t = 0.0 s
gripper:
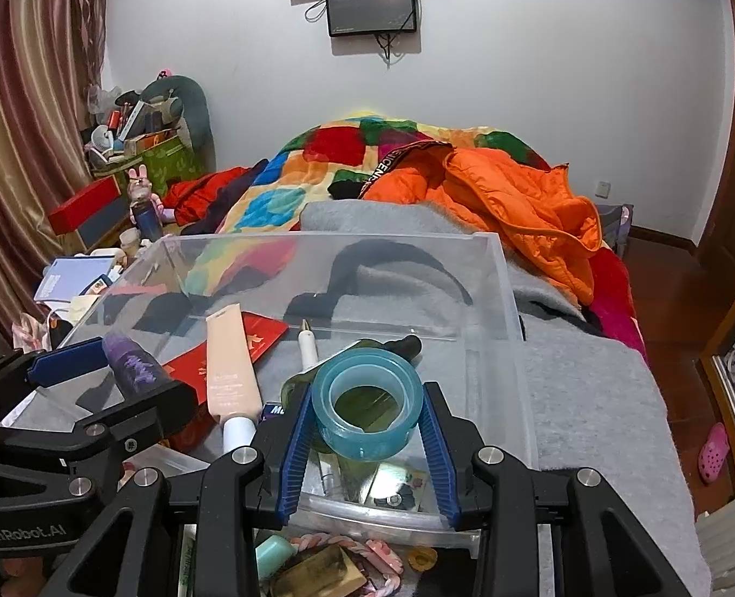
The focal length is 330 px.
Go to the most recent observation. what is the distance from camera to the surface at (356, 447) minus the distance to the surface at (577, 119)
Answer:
-1172 mm
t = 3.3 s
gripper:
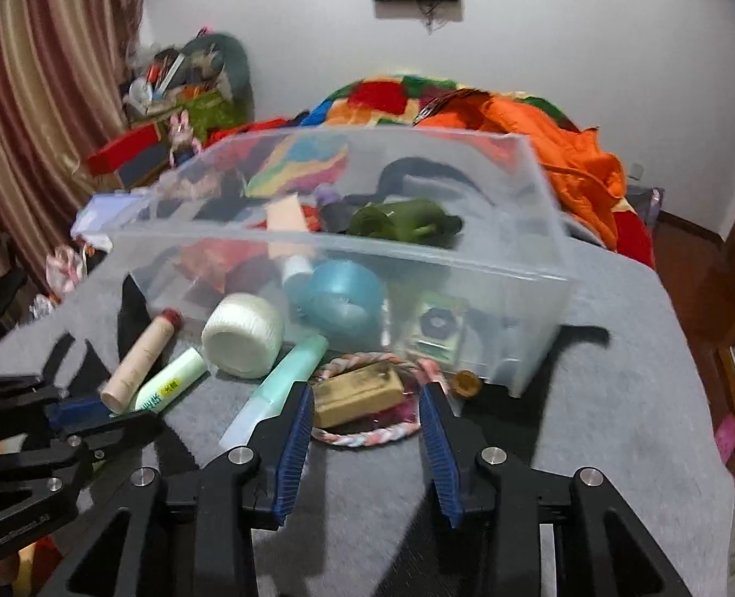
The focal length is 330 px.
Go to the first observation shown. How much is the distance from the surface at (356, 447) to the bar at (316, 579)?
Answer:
71 mm
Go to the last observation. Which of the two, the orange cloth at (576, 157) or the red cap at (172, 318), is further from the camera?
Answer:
the orange cloth
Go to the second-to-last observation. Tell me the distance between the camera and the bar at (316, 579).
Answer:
101 mm
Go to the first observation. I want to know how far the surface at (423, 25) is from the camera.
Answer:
1136 mm
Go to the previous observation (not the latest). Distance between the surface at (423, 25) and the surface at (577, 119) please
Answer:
883 mm
